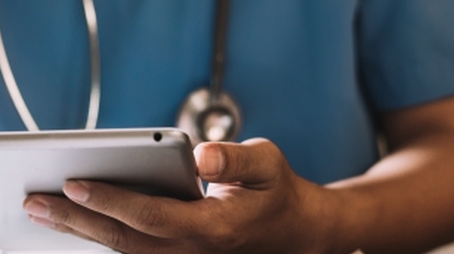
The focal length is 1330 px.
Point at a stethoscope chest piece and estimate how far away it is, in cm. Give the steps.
Location: (210, 117)
Edges: (178, 111), (241, 123)
Size in the image = √((241 − 178)² + (123 − 111)²) = 64 px
Physical size ≈ 4.8 cm
Distance = focal length × physical size / size in the image = 1330 × 4.8 / 64 = 99.8 cm
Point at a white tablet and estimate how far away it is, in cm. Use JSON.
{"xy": [51, 167], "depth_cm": 66.9}
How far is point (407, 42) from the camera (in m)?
1.004
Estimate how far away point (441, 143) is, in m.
0.949
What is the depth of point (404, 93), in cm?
101.3
